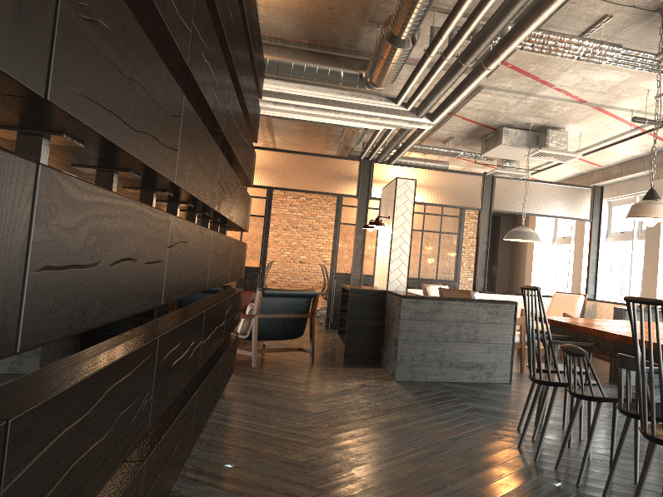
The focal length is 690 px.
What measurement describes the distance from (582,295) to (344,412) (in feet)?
17.9

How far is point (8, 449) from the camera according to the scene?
3.99 feet

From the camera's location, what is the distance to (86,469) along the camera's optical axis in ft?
5.54

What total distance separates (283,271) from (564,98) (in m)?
9.33

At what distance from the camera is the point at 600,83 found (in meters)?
6.55

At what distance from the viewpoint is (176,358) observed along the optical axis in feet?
9.39

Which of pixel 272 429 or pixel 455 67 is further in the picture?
pixel 455 67

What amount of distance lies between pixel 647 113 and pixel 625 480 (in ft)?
16.9

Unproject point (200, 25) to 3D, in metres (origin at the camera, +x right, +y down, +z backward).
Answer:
(-0.43, -0.77, -2.61)

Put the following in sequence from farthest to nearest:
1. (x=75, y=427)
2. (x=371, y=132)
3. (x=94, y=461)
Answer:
(x=371, y=132), (x=94, y=461), (x=75, y=427)

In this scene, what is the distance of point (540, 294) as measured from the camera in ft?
13.0

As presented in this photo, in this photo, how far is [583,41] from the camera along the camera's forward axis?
4.92 metres

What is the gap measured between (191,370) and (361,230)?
7.75m

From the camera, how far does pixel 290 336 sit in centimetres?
784

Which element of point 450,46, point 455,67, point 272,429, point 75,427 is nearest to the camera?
point 75,427

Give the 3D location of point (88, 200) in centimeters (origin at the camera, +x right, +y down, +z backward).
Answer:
(-44, -9, -149)

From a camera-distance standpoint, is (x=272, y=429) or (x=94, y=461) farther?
(x=272, y=429)

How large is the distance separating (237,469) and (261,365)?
3.77m

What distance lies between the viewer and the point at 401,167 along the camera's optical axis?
11046mm

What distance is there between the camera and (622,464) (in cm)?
388

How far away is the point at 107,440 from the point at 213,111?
67.0 inches

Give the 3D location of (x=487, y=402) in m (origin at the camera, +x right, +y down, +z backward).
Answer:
(1.30, 1.31, -5.77)

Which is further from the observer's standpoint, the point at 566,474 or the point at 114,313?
the point at 566,474
